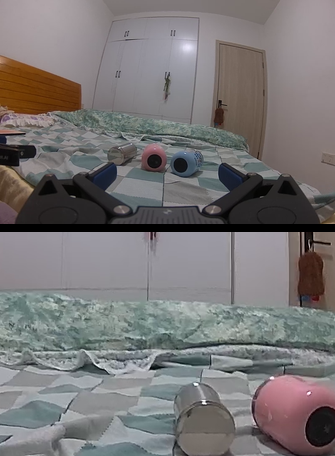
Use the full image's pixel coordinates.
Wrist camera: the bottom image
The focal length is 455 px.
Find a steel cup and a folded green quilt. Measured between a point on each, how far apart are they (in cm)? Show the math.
Steel cup: at (204, 421), depth ≈ 48.2 cm
Folded green quilt: at (130, 326), depth ≈ 124.1 cm
Difference in the image plane ≈ 18.4 cm
Depth difference = 124.1 − 48.2 = 75.9 cm
Straight-line distance = √(difference in the image plane² + depth difference²) = √(18.4² + 75.9²) = 78.1 cm
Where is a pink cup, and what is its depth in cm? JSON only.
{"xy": [299, 415], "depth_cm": 47.3}
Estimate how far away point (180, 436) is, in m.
0.485
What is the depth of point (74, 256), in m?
2.408
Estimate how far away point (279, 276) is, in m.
2.292
